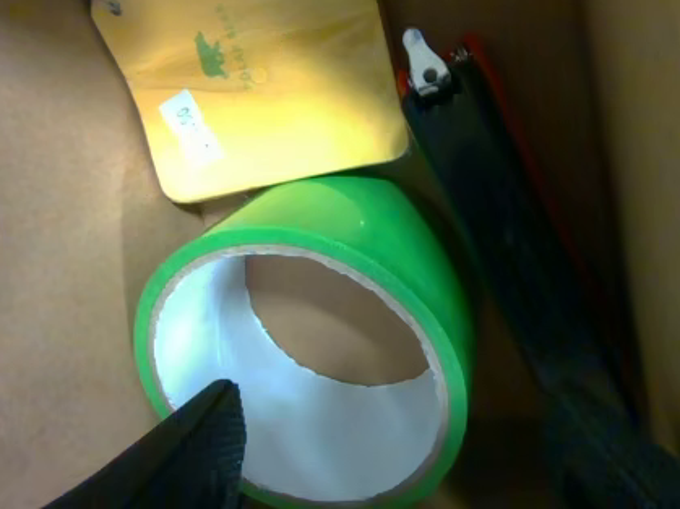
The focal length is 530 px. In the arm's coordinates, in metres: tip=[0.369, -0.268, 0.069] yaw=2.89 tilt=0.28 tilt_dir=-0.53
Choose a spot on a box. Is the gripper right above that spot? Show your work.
Box: at (33, 224)
Where the gripper would land: (427, 329)
Offset right in the picture ≈ -0.093 m
Offset up in the picture ≈ 0.019 m
Picture right, in the arm's axes = (cos(yaw), sin(yaw)) = (cos(2.89), sin(2.89)) = (-0.969, 0.249)
Picture up, in the arm's axes = (-sin(yaw), cos(yaw)) = (-0.249, -0.969)
Move = offset right · picture right + offset up · picture up = -0.093 · (-0.969, 0.249) + 0.019 · (-0.249, -0.969) = (0.085, -0.042) m
Goal = tip + move = (0.369, -0.268) + (0.085, -0.042) = (0.454, -0.310) m
Length of the move = √(0.085² + (-0.042)²) = 0.095 m
Lined up (within 0.02 m)? 0.095 ≥ 0.02, so no
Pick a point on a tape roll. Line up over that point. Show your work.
Tape roll: at (354, 443)
Where the gripper would land: (427, 329)
Offset right in the picture ≈ -0.025 m
Offset up in the picture ≈ -0.057 m
Picture right, in the arm's axes = (cos(yaw), sin(yaw)) = (cos(2.89), sin(2.89)) = (-0.969, 0.249)
Picture up, in the arm's axes = (-sin(yaw), cos(yaw)) = (-0.249, -0.969)
Move = offset right · picture right + offset up · picture up = -0.025 · (-0.969, 0.249) + (-0.057) · (-0.249, -0.969) = (0.038, 0.049) m
Goal = tip + move = (0.369, -0.268) + (0.038, 0.049) = (0.407, -0.219) m
Length of the move = √(0.038² + 0.049²) = 0.062 m
Lined up before the move (within 0.02 m)? 0.062 ≥ 0.02, so no
